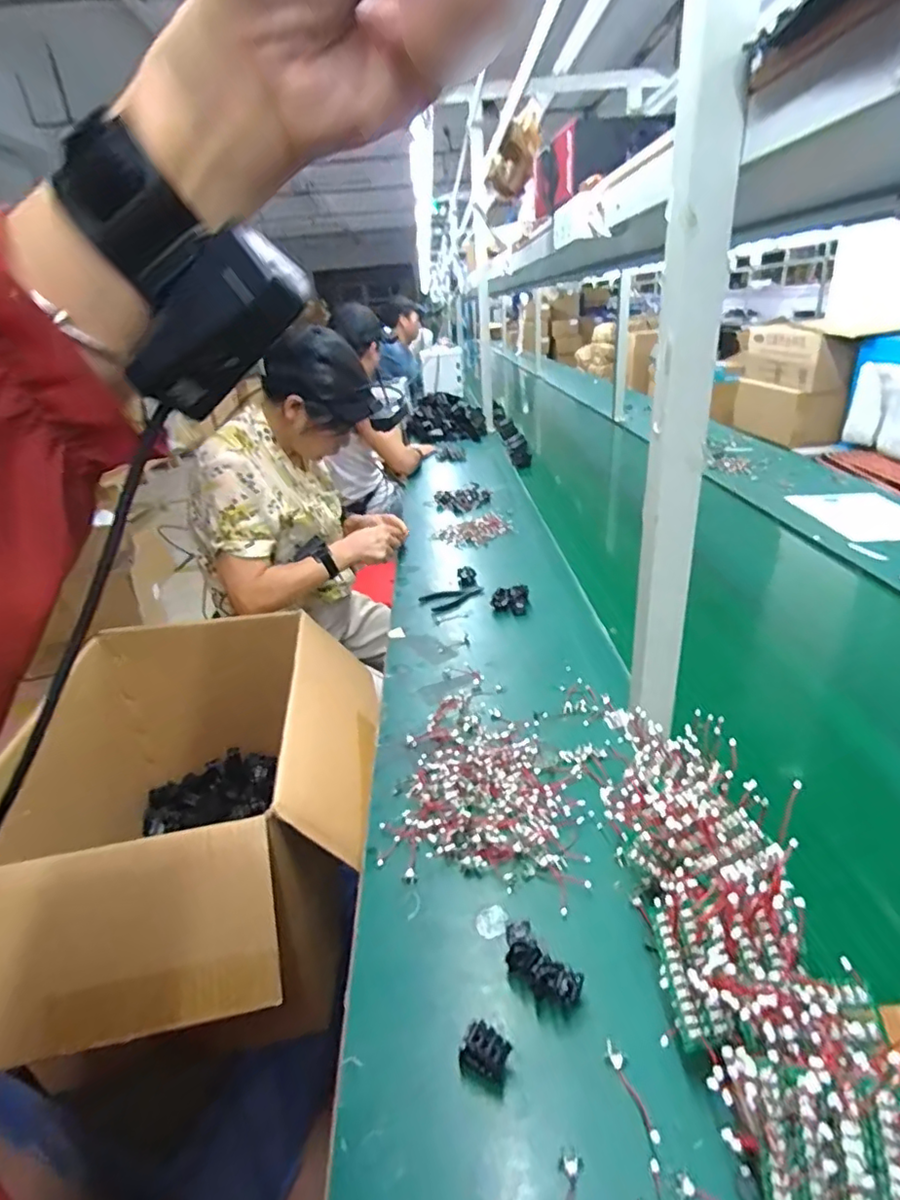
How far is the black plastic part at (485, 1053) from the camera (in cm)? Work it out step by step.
Opposite edges: (494, 1027), (475, 1079)
Real size parallel to the image plane ≈ 3.9 cm
Apparent size = sqrt((494 - 475)^2 + (1079 - 1027)^2) = 55 px
Focal length ≈ 590 px
Distance from the camera = focal length * real size / apparent size = 590 * 3.9 / 55 = 41.8 cm
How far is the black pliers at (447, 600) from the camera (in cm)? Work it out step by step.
Opposite edges: (419, 603), (482, 592)
Real size parallel to the image plane ≈ 11.6 cm
Apparent size = sqrt((482 - 419)^2 + (603 - 592)^2) = 64 px
Distance from the camera = focal length * real size / apparent size = 590 * 11.6 / 64 = 106.9 cm
